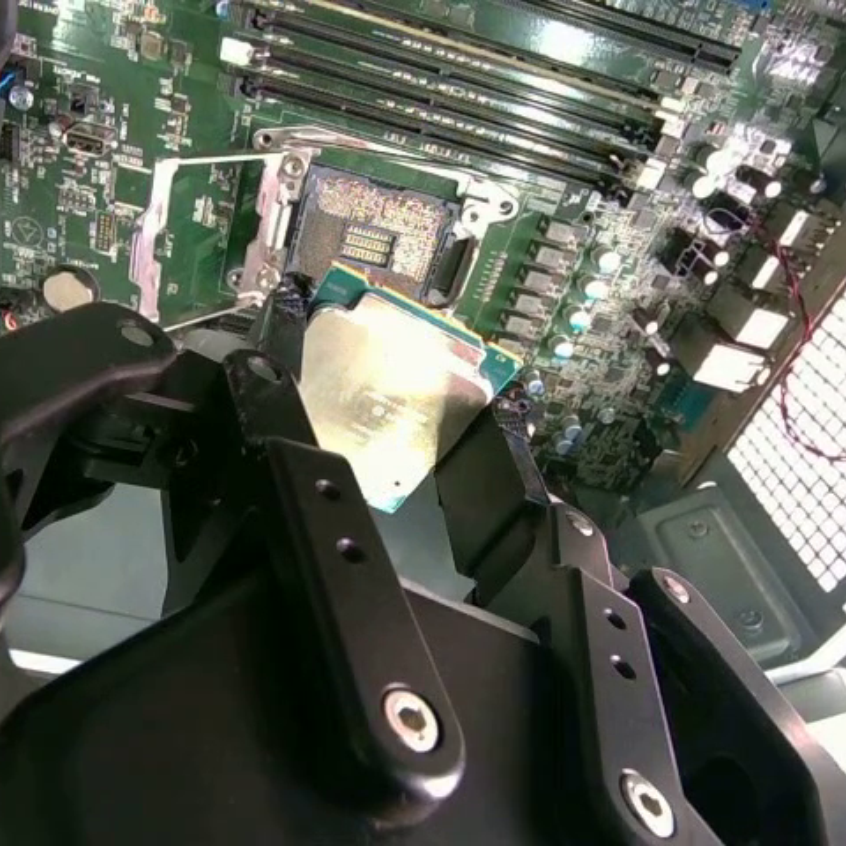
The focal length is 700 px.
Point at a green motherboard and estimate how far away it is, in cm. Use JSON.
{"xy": [545, 168], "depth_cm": 25.8}
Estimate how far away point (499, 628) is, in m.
0.092
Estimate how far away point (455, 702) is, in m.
0.076
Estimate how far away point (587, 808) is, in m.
0.067
